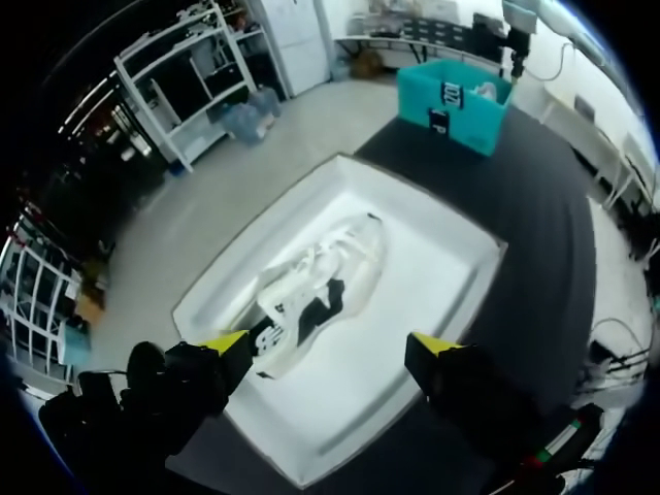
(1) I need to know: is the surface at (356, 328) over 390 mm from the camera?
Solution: Nope.
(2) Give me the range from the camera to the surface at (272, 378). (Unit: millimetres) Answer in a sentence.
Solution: Relative to the camera, the surface at (272, 378) sits at a depth of 279 mm.
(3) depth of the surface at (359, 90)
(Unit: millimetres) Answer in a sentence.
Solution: The range from the camera to the surface at (359, 90) is 2243 mm.
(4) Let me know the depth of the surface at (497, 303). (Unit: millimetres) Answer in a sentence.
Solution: The distance between the lens and the surface at (497, 303) is 269 mm.
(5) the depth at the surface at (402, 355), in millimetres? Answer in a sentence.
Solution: The surface at (402, 355) appears at a camera distance of 270 mm.
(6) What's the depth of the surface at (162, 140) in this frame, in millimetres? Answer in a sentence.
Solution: The z-distance from the camera to the surface at (162, 140) is 1751 mm.
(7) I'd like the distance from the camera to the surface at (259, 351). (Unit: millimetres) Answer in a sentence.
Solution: Measured from the camera, the surface at (259, 351) is 263 mm away.
